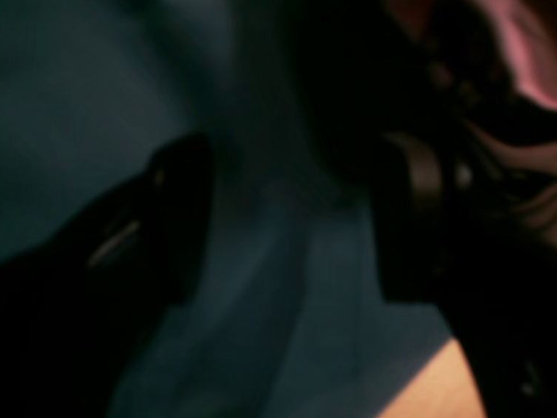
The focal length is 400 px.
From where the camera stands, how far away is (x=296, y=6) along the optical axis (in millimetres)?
110

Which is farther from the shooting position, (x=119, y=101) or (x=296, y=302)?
(x=296, y=302)

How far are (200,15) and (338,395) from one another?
13.3cm

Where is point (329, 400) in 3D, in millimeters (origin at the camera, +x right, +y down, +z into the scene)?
(19, 69, 145)

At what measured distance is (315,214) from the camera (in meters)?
0.127

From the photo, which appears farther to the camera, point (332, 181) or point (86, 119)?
point (332, 181)

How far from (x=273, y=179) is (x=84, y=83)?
0.179 feet

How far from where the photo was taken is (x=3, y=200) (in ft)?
0.321

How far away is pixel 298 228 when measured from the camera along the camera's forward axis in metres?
0.126

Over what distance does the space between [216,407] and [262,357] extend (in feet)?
0.069

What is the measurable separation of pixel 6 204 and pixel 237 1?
0.076 meters

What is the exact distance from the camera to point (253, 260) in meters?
0.123

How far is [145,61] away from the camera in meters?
0.101

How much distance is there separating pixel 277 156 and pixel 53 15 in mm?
64

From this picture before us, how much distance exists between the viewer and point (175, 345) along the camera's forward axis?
0.121 metres

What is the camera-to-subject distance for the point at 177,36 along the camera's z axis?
0.102 m

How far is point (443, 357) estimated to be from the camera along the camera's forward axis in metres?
0.161

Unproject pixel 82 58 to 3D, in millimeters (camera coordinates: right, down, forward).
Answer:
(-46, -36, 96)

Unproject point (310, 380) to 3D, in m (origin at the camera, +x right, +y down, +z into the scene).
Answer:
(0.012, 0.060, 0.140)

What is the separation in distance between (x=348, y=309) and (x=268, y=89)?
0.258 feet
